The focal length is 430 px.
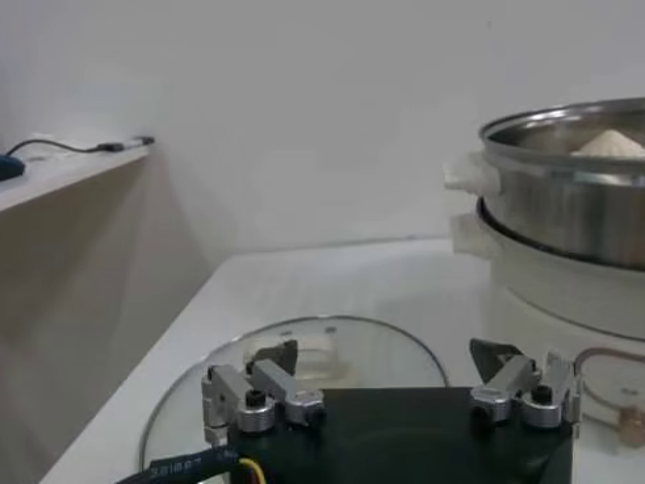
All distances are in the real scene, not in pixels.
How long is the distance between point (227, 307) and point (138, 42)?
41.9 centimetres

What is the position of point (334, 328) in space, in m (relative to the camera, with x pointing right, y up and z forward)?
(0.015, -0.102, 0.512)

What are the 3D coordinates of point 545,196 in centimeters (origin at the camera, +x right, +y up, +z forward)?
(15.8, 3.2, 29.2)

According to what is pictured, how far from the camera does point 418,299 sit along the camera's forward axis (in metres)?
0.551

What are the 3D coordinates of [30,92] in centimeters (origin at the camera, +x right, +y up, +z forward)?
(-46.1, 23.7, 72.9)

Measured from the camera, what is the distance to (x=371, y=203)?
0.719m

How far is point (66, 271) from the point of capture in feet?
2.736

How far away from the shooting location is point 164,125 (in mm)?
717

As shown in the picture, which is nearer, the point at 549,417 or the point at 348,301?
the point at 549,417

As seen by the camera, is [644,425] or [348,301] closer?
[644,425]

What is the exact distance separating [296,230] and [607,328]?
1.750 feet

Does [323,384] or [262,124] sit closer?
[323,384]

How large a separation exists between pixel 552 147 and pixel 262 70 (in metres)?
0.432

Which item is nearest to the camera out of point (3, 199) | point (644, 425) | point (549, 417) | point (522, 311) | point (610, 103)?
point (549, 417)

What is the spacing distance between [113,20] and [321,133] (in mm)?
345

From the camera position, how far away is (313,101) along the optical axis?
67.0cm

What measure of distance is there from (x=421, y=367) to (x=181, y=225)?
0.514 meters

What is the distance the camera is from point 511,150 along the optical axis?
0.311 metres

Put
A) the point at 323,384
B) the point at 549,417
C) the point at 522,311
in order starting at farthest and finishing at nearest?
1. the point at 323,384
2. the point at 522,311
3. the point at 549,417

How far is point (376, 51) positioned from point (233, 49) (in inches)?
8.41

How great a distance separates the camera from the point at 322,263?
27.43 inches

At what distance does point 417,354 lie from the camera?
444 millimetres

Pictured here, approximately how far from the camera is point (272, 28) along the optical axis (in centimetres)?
63.9
